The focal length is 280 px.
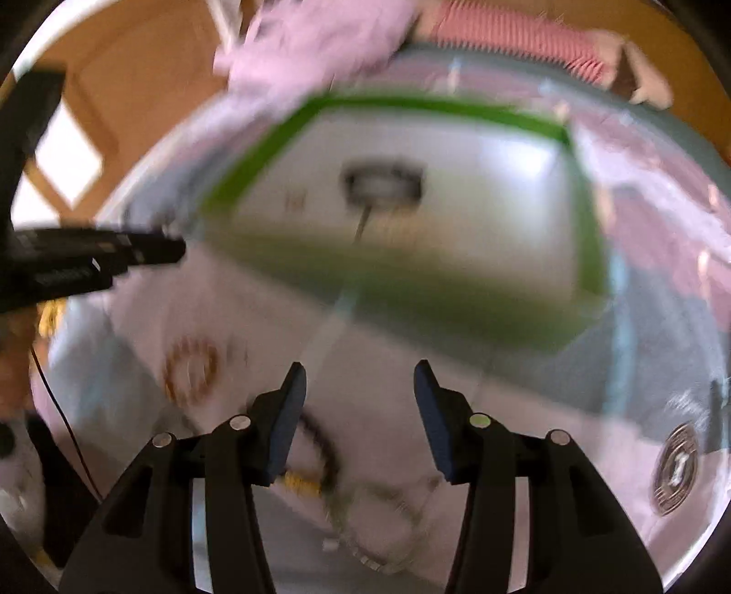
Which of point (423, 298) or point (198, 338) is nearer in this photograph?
point (423, 298)

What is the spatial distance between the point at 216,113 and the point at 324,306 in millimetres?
620

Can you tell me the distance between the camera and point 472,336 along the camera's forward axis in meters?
0.17

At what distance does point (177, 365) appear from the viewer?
20.2cm

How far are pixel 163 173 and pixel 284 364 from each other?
1.578ft

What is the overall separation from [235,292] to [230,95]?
64.0 cm

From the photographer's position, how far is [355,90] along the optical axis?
0.786ft

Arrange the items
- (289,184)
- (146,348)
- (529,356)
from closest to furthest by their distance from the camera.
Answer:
(529,356)
(146,348)
(289,184)

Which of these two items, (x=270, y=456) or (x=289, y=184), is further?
(x=289, y=184)

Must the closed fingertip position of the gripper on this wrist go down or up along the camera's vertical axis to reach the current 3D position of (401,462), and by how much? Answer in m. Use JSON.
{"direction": "down", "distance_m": 0.061}

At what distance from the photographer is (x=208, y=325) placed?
0.21m

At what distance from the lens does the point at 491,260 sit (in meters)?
0.20

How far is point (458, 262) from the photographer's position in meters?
0.20

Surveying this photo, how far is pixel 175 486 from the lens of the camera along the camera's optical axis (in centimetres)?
4.5

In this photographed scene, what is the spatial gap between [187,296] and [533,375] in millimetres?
296

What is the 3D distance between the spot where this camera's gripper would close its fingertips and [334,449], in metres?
0.07

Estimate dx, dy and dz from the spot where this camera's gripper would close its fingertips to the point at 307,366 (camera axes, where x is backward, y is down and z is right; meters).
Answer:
(-0.055, 0.010, -0.038)

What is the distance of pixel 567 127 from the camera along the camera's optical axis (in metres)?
0.17

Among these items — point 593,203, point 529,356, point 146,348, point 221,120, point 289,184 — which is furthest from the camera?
point 221,120

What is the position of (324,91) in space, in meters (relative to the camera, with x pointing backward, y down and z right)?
(-0.249, -0.228, -0.041)

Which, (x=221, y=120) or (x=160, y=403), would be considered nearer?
(x=160, y=403)

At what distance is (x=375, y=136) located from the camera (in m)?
0.28

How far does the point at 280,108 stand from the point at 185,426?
0.50 m

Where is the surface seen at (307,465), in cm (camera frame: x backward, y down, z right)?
(-15.2, 10.6, -3.4)

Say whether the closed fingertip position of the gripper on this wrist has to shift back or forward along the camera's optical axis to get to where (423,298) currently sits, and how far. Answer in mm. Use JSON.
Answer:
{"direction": "forward", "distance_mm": 29}

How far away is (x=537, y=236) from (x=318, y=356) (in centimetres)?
19.8

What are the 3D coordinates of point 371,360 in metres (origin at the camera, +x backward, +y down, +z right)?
(-0.179, 0.041, 0.007)
